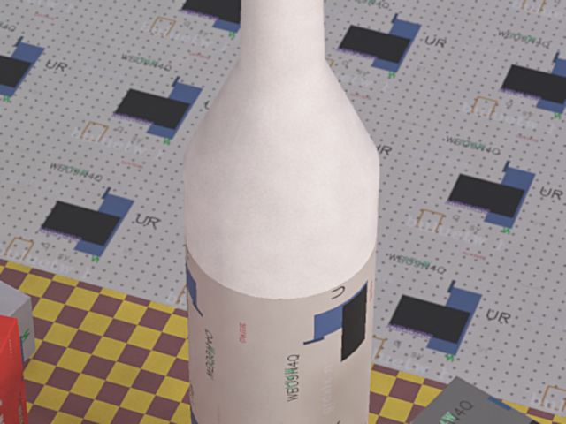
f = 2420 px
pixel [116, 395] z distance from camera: 109.4 cm
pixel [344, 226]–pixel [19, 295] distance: 22.5 cm
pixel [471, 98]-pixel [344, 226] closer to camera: pixel [344, 226]
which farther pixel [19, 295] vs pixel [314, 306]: pixel [19, 295]
